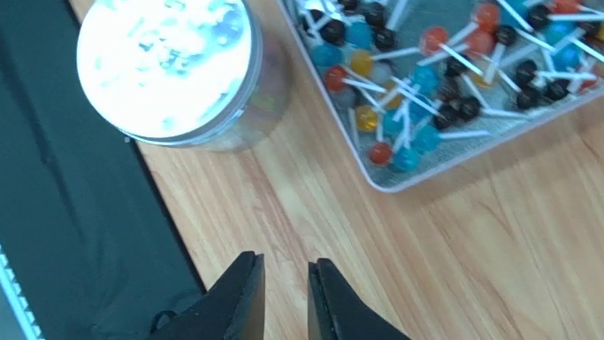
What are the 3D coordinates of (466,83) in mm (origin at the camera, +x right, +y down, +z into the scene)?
(95, -49, 336)

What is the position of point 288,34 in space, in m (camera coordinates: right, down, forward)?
(-0.009, -0.083, 0.359)

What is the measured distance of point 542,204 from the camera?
34.0 centimetres

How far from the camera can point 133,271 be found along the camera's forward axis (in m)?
0.37

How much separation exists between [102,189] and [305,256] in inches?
5.58

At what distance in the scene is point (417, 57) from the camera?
0.34m

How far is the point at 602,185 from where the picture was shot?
1.099ft

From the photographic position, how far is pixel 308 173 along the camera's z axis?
0.36 m

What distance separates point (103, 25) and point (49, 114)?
0.458ft

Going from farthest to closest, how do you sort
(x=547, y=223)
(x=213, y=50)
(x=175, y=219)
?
(x=175, y=219), (x=547, y=223), (x=213, y=50)

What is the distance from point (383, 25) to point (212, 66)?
12.9 centimetres

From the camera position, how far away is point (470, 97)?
332 mm

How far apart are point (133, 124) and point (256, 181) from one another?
12.0cm

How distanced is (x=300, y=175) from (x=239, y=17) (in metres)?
0.13

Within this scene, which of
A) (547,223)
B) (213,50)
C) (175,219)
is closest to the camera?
(213,50)

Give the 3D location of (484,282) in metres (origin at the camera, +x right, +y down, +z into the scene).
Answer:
(0.110, 0.068, 0.344)

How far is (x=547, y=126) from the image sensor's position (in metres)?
0.34

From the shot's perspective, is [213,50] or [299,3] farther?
[299,3]

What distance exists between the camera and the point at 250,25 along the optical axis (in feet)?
0.85

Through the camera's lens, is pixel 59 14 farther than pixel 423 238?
Yes

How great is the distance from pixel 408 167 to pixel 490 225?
0.203 feet

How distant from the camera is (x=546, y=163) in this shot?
33.9 cm

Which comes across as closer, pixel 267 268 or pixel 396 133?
pixel 396 133
